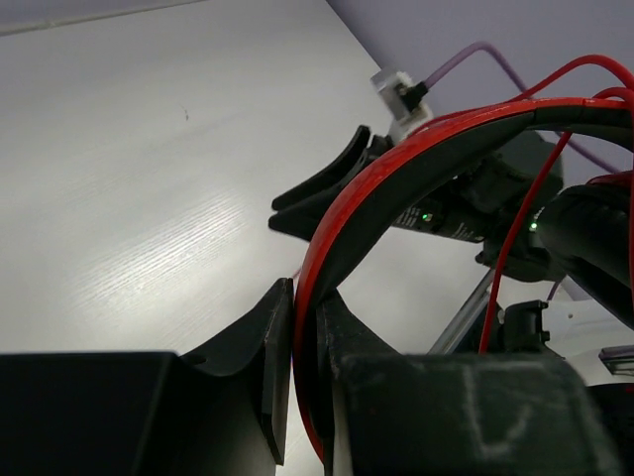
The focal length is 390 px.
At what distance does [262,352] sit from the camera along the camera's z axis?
0.076 meters

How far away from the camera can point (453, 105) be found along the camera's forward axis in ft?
2.549

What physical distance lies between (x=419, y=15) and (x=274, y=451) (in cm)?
83.2

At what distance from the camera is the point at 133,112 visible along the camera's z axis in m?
0.533

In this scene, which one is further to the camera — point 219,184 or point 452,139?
point 219,184

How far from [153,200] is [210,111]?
17.9 cm

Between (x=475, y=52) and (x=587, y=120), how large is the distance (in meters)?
0.671

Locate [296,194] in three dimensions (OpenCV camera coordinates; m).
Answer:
(-0.023, -0.049, 0.389)

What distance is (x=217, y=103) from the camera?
23.69 inches

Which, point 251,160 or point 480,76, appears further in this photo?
point 480,76

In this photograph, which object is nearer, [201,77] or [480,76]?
[201,77]

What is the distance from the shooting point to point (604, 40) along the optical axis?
57.7 cm

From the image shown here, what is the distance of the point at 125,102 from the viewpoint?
0.533 m

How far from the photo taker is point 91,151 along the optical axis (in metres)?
0.488

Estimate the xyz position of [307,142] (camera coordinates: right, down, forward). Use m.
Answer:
(-0.021, -0.171, 0.656)

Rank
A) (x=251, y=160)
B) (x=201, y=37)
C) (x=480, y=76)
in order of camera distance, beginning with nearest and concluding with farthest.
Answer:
(x=251, y=160) < (x=201, y=37) < (x=480, y=76)

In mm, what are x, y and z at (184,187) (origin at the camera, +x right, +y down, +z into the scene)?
(-184, -76, 527)

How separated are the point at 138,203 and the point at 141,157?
70 millimetres

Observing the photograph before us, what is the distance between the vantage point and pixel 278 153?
62.1cm

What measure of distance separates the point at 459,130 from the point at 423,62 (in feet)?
2.491

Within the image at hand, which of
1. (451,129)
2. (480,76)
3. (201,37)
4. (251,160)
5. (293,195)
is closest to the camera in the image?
(451,129)

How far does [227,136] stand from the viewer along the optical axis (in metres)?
0.588

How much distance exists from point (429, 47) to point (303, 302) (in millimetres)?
782
